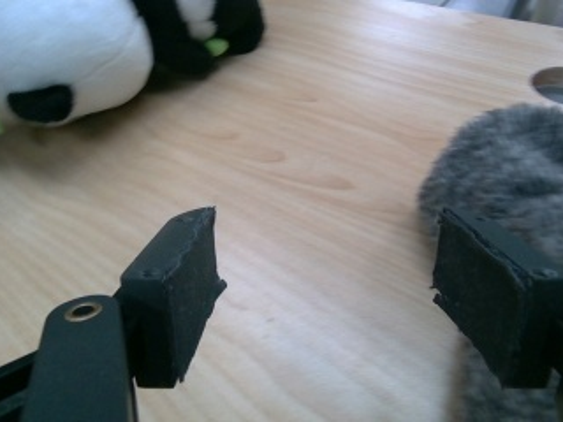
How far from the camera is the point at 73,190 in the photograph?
0.25 metres

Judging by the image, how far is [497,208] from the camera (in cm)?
14.4

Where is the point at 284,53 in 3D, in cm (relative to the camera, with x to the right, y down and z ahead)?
(0.3, -13.9, 33.6)

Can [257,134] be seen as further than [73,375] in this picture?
Yes

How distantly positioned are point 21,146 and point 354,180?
251 millimetres

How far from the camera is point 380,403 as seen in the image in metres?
0.15

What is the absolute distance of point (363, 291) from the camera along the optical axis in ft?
0.60

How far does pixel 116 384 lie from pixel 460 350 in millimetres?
149

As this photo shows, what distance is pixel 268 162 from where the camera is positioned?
248mm

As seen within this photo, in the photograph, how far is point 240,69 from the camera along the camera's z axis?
32.7 centimetres

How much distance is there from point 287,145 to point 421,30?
0.19 m

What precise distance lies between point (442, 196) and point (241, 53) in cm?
24.3

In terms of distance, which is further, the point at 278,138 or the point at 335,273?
the point at 278,138

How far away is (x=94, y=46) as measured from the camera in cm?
23.0

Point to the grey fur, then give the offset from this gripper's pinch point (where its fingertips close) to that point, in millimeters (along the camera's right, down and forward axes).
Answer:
[556, 176], offset (90, -19, 26)

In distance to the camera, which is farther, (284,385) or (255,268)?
(255,268)

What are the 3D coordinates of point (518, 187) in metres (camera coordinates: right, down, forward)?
(0.089, -0.009, 0.140)

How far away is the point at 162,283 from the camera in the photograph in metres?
0.07
